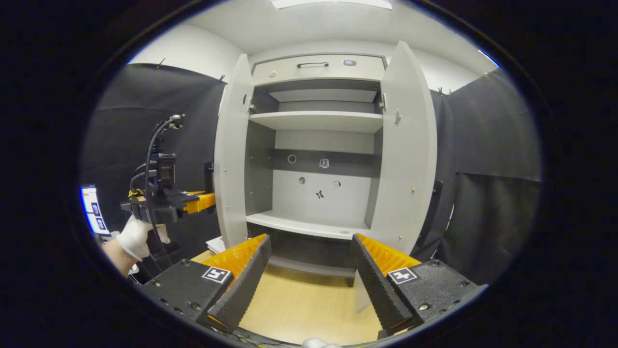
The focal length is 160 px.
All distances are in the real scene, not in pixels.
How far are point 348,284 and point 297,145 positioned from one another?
0.864 metres

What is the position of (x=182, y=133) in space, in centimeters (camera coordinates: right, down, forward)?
(-96.4, -37.7, 82.2)

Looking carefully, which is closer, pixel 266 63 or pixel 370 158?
pixel 266 63

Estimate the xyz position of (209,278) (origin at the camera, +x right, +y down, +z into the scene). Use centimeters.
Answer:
(-5.7, 6.4, 5.4)

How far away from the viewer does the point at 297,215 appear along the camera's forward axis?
863 mm

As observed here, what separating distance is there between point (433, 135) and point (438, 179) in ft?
3.298

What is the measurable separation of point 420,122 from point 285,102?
2.492 ft

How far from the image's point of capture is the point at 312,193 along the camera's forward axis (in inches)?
32.99

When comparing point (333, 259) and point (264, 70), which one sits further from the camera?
point (333, 259)

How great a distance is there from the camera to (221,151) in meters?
0.365

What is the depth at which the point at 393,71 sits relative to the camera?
24.9cm

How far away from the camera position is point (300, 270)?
0.553 metres

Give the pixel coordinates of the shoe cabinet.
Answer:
(318, 144)

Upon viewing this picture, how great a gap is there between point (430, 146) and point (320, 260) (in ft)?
2.234

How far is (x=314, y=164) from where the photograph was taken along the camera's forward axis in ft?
2.659

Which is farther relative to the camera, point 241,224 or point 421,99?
point 241,224

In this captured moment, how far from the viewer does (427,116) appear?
0.515 ft

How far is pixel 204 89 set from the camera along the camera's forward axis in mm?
808
